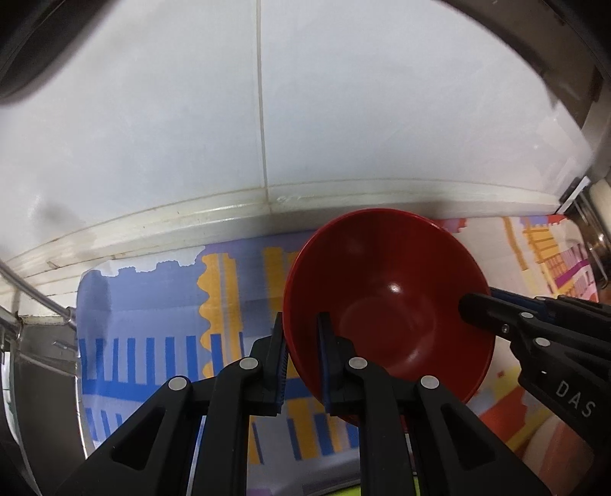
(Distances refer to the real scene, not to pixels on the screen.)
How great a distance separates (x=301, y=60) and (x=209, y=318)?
8.21 inches

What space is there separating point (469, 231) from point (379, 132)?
18.8 centimetres

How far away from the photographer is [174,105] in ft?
0.370

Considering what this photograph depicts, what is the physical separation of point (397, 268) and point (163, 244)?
20.6 cm

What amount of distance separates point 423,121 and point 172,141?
0.201m

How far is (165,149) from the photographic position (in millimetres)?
138

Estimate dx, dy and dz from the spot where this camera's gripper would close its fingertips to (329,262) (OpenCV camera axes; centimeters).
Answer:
(1.5, -3.3, 0.3)

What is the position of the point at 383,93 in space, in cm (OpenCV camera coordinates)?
(5.9, -12.2, 13.4)

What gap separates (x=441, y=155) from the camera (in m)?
0.191

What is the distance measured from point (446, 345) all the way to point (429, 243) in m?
0.065

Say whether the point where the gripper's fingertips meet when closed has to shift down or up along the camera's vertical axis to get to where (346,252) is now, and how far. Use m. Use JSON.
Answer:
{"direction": "up", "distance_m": 0.039}

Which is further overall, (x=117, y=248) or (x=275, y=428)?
(x=117, y=248)

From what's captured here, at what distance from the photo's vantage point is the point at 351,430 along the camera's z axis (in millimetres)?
145

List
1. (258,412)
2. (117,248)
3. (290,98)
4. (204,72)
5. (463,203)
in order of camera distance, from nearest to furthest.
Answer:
1. (258,412)
2. (204,72)
3. (290,98)
4. (117,248)
5. (463,203)

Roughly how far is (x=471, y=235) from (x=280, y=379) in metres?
0.294

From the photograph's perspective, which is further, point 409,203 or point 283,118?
point 409,203

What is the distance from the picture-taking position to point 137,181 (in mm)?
151

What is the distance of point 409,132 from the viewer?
0.544 feet

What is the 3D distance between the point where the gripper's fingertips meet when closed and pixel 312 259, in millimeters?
36

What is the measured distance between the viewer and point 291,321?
3.87 inches

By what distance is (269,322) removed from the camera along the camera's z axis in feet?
0.628

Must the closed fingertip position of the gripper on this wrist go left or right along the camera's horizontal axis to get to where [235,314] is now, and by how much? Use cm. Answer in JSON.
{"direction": "left", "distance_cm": 5.8}

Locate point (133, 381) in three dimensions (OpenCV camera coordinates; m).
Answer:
(-0.153, 0.110, 0.149)

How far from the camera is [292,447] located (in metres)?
0.137

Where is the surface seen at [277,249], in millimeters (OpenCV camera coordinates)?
(-24, -10, 220)

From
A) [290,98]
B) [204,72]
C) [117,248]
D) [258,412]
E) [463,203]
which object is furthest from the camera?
[463,203]
